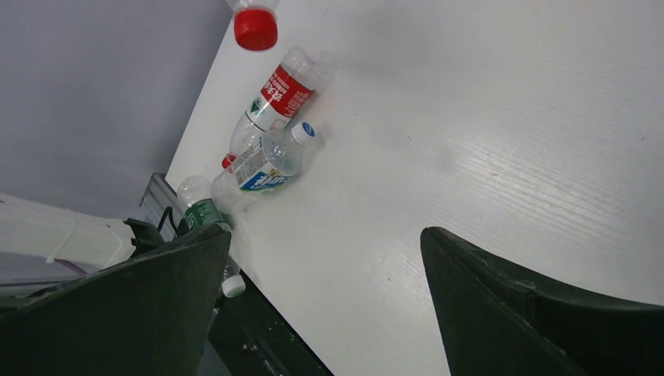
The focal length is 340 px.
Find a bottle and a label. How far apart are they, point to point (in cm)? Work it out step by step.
Bottle: pixel (254, 23), depth ≈ 24.3 cm
Label: pixel (275, 106), depth ≈ 48.9 cm
Gap across the image ≈ 2.4 cm
Depth gap = 48.9 - 24.3 = 24.6 cm
Straight-line distance = sqrt(gap across the image^2 + depth gap^2) = sqrt(2.4^2 + 24.6^2) = 24.7 cm
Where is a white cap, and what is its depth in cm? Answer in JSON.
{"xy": [303, 132], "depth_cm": 45.8}
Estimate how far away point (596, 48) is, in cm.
30.8
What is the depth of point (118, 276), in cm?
8.2
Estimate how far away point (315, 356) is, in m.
0.443
